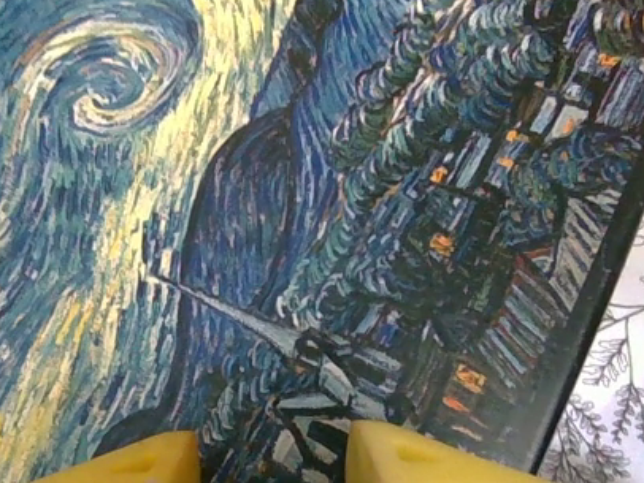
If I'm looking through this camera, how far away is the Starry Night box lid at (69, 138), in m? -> 0.119 metres
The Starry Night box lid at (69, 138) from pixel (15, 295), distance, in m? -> 0.033 metres
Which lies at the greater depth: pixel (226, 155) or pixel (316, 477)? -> pixel (226, 155)
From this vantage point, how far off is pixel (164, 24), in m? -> 0.128 metres
